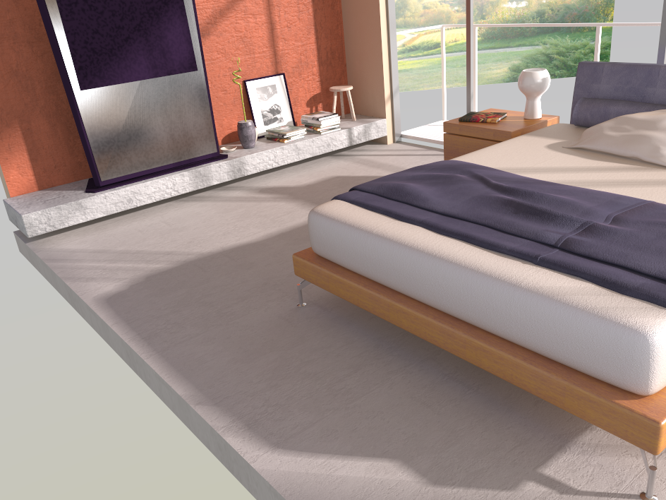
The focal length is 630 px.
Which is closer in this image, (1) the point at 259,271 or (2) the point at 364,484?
(2) the point at 364,484

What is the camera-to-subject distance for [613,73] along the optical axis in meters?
4.07

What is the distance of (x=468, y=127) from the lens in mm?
4545

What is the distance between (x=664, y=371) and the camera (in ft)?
6.36

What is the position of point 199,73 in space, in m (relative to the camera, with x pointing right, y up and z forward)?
(-1.11, 1.45, 5.20)

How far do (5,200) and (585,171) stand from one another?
420cm

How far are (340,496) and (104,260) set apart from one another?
110 inches

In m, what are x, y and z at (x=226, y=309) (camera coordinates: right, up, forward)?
(-0.59, -0.33, 3.47)

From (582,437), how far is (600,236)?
77 cm

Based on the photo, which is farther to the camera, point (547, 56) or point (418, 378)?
point (547, 56)

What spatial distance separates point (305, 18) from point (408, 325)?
14.5 feet

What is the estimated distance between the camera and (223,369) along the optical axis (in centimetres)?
292

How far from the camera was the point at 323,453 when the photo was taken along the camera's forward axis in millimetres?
2338

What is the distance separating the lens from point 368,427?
96.3 inches

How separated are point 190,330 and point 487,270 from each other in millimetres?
1668

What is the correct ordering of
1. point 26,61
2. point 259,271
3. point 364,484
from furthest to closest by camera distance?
point 26,61 > point 259,271 > point 364,484

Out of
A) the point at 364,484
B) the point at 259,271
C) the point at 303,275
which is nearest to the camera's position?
the point at 364,484

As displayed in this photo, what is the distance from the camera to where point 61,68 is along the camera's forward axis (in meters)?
4.59

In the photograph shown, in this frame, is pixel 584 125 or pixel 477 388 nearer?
pixel 477 388

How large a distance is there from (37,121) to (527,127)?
373 cm

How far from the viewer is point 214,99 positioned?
19.1 ft

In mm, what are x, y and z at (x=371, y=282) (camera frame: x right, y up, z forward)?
(180, -151, 2927)

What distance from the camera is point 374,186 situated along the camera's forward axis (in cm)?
330
